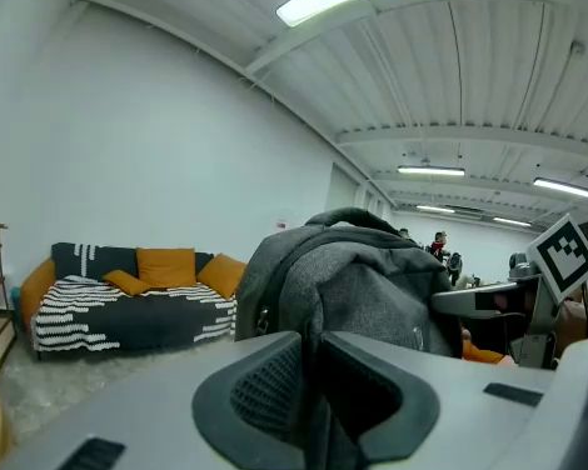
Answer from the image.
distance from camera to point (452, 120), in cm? ~226.4 cm
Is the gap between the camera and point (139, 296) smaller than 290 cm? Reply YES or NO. YES
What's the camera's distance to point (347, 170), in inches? ~187.0 in
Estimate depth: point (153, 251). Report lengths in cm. ~177.7 cm
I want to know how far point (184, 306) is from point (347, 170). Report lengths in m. ~4.643 m
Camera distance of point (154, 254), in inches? ~69.9 in
